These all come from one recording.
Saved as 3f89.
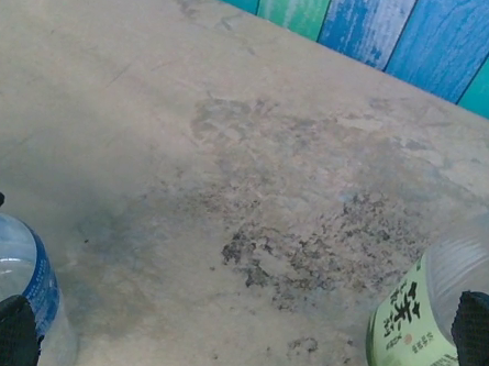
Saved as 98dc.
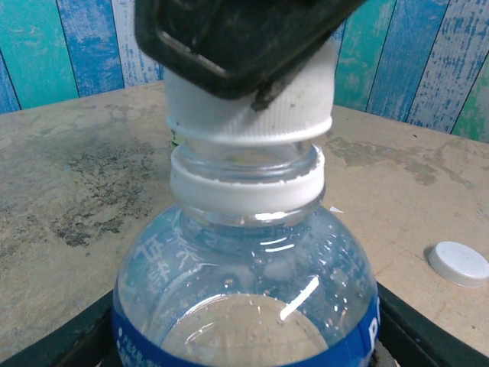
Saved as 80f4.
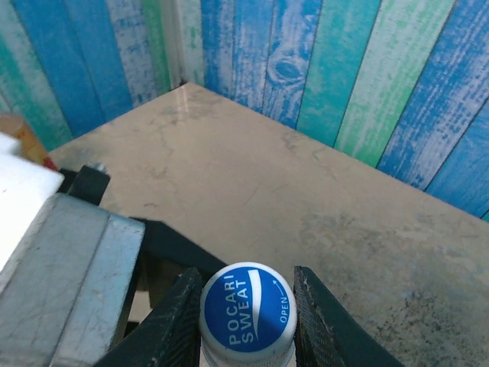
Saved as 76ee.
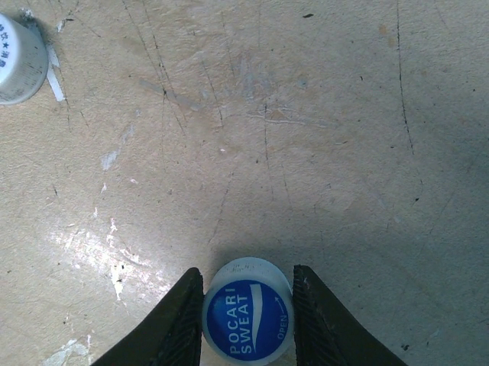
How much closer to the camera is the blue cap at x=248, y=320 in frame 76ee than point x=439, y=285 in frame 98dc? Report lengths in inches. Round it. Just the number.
5
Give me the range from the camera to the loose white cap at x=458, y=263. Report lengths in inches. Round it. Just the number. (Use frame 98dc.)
9
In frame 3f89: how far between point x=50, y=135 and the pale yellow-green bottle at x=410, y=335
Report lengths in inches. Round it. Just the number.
13
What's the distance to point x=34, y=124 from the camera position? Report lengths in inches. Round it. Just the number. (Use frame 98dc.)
16
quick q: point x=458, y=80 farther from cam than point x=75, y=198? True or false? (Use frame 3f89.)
true
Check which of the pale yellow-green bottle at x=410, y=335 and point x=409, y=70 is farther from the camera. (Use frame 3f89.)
point x=409, y=70
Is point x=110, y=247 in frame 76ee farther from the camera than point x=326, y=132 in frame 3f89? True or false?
false
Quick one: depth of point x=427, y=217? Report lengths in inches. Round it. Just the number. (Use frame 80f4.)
19
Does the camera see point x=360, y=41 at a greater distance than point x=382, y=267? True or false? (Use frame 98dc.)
true
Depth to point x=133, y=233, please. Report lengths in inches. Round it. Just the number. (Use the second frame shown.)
10
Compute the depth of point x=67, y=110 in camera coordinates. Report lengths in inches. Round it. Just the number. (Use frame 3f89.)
16
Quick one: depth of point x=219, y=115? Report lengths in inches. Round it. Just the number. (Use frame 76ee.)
4
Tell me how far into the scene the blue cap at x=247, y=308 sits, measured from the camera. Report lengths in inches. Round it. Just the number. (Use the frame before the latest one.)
3
